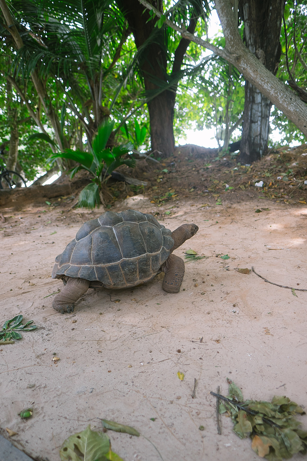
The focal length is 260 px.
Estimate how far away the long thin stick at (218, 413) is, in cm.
149.3
